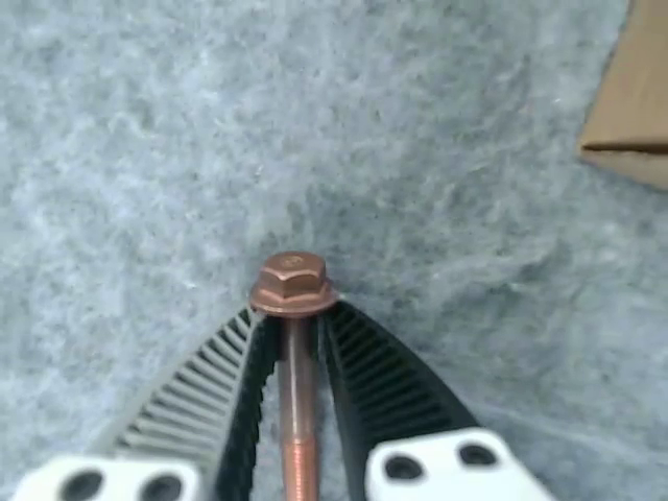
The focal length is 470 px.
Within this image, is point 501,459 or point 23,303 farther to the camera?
point 23,303

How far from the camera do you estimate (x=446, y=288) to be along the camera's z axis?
136 mm

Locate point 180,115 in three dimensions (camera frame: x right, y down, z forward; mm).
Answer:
(-38, -35, 123)

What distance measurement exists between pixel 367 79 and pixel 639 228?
0.284ft

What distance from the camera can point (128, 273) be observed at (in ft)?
0.44

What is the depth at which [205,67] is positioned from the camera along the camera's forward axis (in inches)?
4.73

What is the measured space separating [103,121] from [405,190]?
0.08 metres

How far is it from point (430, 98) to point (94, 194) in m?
0.09

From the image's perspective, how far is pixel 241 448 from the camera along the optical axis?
85 mm

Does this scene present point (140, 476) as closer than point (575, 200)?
Yes

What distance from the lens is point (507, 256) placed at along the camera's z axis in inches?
5.28

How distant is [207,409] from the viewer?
85mm

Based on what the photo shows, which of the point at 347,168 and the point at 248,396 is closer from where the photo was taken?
the point at 248,396

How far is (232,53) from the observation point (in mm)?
119

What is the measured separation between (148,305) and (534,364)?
115 millimetres

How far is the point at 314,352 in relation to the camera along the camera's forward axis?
12.0 centimetres

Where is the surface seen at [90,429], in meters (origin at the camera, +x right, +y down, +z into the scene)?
(-0.071, 0.055, 0.144)
